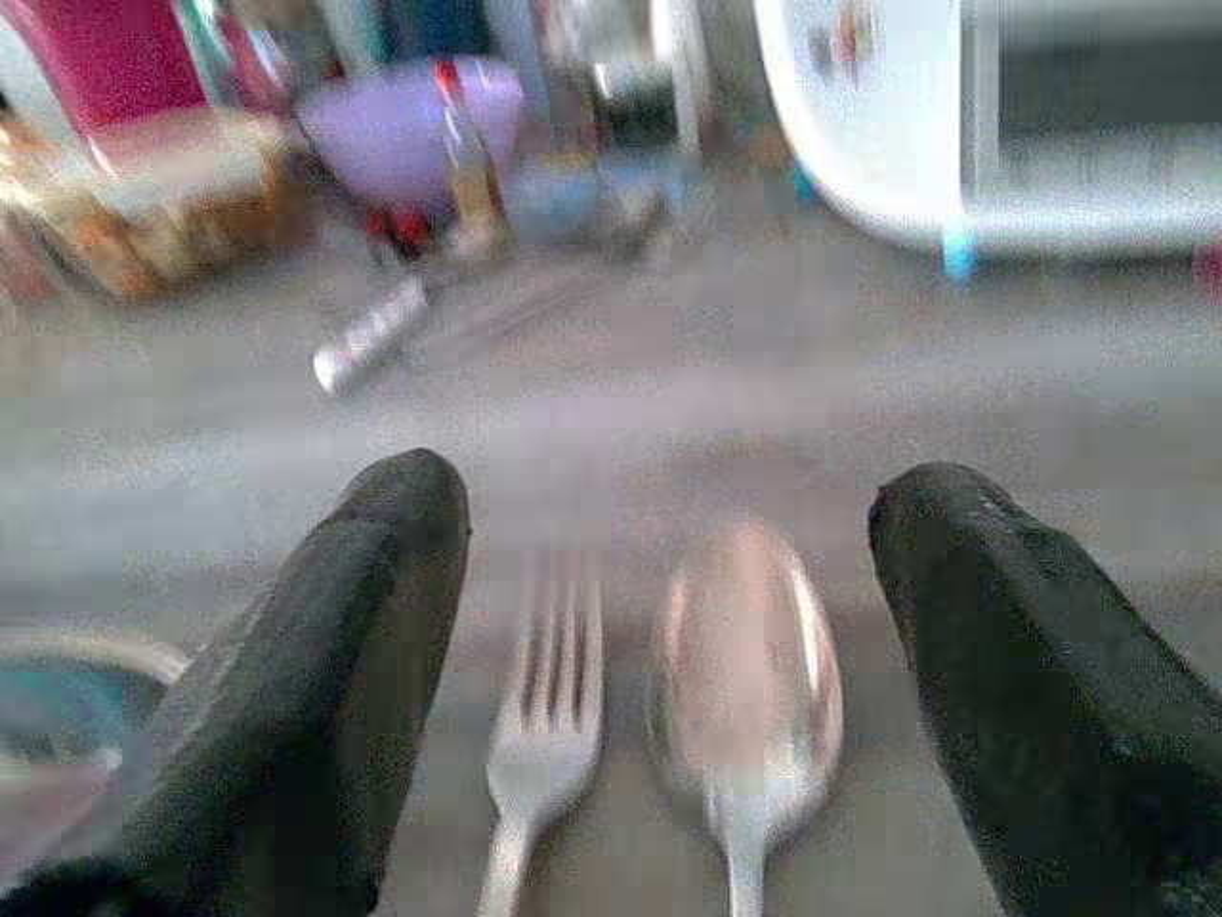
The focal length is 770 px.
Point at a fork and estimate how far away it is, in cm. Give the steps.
Position in the image: (539, 726)
Endpoints: (489, 741), (598, 758)
Size in the image = sqrt((598 - 489)^2 + (758 - 741)^2) = 110 px
Physical size: about 2.4 cm
Distance = focal length * physical size / size in the image = 770 * 2.4 / 110 = 16.8 cm
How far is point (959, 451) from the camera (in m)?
0.230
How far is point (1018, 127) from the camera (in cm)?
30.4
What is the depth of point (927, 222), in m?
0.312
